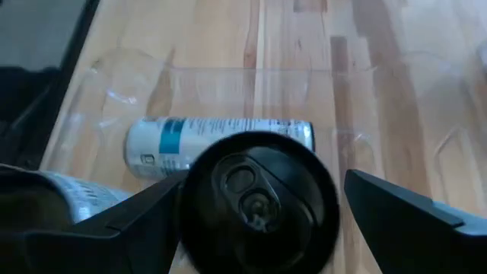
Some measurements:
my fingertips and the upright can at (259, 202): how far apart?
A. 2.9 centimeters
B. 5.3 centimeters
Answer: A
